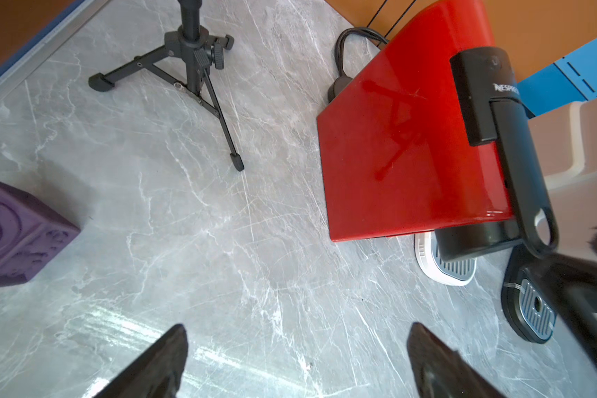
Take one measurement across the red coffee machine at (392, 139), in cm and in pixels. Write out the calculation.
Physical size ≈ 21.2 cm
Opposite edges: (320, 148), (527, 124)
Apparent size = sqrt((527 - 320)^2 + (148 - 124)^2) = 208 px
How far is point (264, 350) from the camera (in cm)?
26.2
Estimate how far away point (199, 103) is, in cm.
27.4
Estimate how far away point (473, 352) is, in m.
0.378
